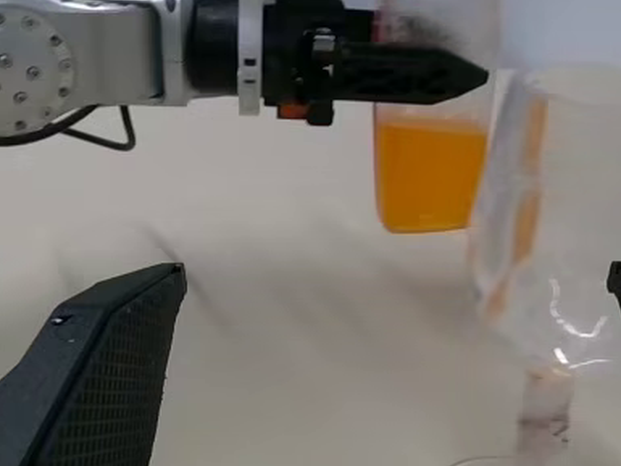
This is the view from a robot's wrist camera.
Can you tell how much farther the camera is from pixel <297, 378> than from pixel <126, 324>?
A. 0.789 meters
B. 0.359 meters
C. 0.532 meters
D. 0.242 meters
D. 0.242 meters
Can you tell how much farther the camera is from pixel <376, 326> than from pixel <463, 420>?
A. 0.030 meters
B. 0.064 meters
B. 0.064 meters
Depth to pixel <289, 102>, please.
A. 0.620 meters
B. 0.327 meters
B. 0.327 meters
